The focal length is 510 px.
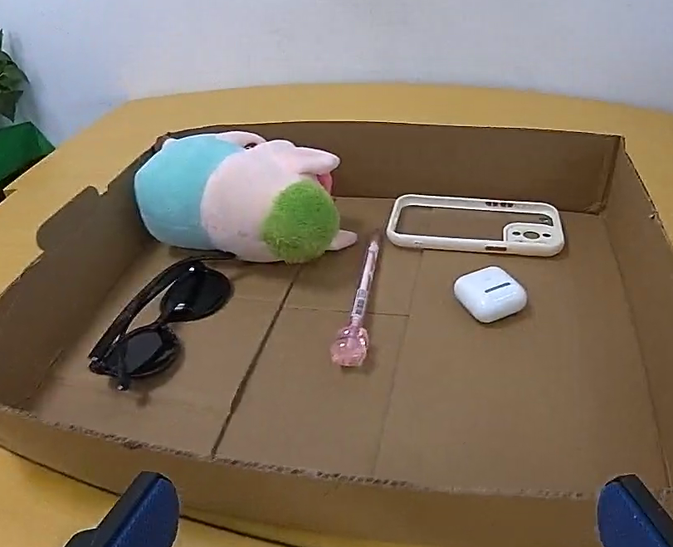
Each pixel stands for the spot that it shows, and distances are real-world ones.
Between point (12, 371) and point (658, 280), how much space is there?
46.0cm

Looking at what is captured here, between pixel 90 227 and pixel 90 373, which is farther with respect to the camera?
pixel 90 227

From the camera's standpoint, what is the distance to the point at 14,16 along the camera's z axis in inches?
37.79

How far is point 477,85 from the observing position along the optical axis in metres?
0.838

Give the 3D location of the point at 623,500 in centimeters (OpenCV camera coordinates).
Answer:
(5.7, 4.5, 8.2)

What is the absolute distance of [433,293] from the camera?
1.243 feet

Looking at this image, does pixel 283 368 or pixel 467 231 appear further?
pixel 467 231

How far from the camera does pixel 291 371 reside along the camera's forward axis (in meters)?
0.331

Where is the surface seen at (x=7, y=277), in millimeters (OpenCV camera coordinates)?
(-376, -5, 495)

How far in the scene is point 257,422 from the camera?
0.300 metres

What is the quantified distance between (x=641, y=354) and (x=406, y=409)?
17.3 cm

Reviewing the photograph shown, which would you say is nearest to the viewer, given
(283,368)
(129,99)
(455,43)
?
(283,368)

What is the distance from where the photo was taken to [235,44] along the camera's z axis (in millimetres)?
909

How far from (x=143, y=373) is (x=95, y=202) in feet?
0.571

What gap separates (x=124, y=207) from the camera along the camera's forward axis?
0.446 metres

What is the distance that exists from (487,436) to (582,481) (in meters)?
0.062

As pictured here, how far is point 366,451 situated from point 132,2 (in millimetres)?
1016

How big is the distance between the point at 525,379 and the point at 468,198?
0.215m

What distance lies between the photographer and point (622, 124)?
68.3 cm

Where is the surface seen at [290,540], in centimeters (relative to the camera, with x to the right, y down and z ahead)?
(-2.7, 13.7, 23.9)

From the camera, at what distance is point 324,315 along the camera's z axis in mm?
372

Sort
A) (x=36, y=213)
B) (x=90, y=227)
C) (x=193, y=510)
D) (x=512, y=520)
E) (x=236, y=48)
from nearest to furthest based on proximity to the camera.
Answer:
(x=512, y=520)
(x=193, y=510)
(x=90, y=227)
(x=36, y=213)
(x=236, y=48)

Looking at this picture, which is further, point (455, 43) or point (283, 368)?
point (455, 43)
